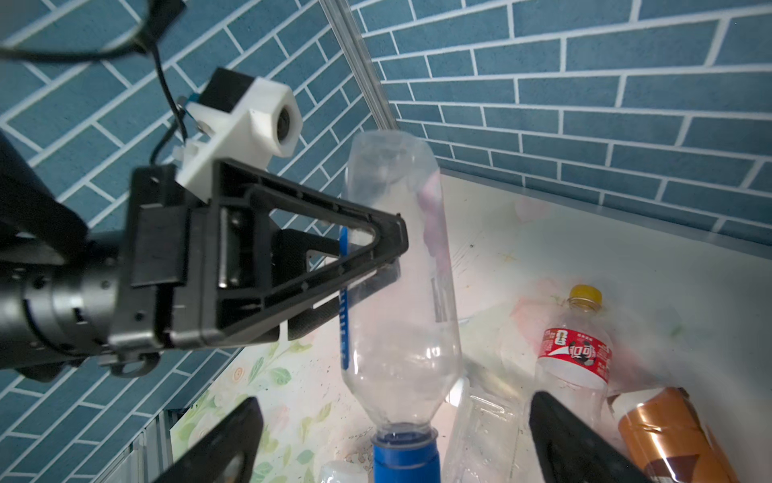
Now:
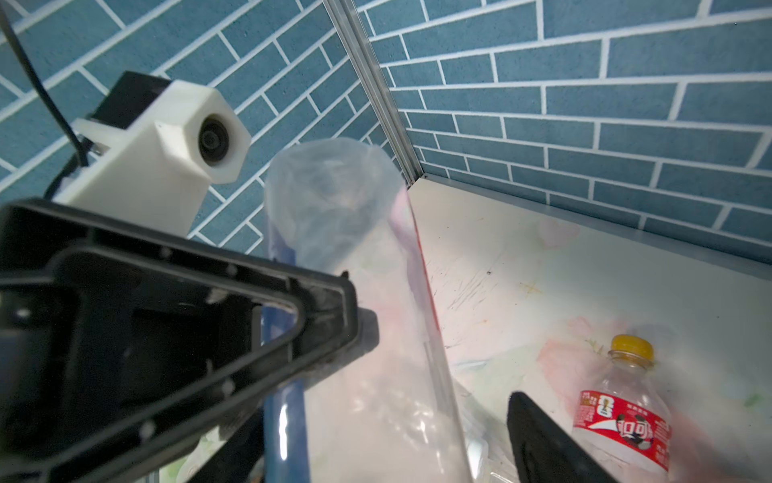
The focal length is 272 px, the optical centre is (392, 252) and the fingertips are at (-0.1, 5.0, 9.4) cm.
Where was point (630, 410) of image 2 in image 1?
[579, 338]
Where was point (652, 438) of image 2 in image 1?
[595, 357]
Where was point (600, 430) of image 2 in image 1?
[556, 355]
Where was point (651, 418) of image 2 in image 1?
[595, 343]
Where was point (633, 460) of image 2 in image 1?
[581, 378]
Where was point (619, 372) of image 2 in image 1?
[574, 313]
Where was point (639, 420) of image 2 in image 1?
[585, 345]
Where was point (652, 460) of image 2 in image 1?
[594, 373]
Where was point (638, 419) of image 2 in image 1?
[585, 344]
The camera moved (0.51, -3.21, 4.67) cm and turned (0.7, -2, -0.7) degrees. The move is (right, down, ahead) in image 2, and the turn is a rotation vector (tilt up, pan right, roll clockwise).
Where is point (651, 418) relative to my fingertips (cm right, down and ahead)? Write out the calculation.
In image 1: (595, 343)
Lens distortion: small
Without the rotation = (595, 343) rotated by (-0.7, 2, 0.7) degrees = (610, 352)
Parallax in y = 352 - 418 = -66 px
Pixels from centre = 352 - 252 = 100 px
Depth = (focal length * move down - pixels from centre * move ahead) / parallax = (272 * (-3.21) - 100 * 4.67) / (-66) = (-873.12 - 467) / (-66) = -1340.12 / (-66) = 20.3 cm
Right of the camera ~ 19.4 cm
Down from the camera ~ 11.5 cm
Offset = (right, down, depth) - fingertips = (19.4, 11.5, 20.3) - (-0.1, 5.0, 9.4) = (19.5, 6.5, 10.9) cm
Between the fingers? no
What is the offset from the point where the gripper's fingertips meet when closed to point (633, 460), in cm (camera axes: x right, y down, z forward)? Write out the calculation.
In image 1: (581, 378)
Lens distortion: small
Without the rotation = (581, 378) rotated by (-0.7, 2, 0.7) degrees = (595, 388)
Parallax in y = 388 - 460 = -72 px
Pixels from centre = 388 - 252 = 136 px
Depth = (focal length * move down - pixels from centre * move ahead) / parallax = (272 * (-3.21) - 136 * 4.67) / (-72) = (-873.12 - 635.12) / (-72) = -1508.24 / (-72) = 20.9 cm
Right of the camera ~ 18.6 cm
Down from the camera ~ 14.9 cm
Offset = (right, down, depth) - fingertips = (18.6, 14.9, 20.9) - (-0.1, 5.0, 9.4) = (18.7, 9.9, 11.5) cm
Between the fingers? no
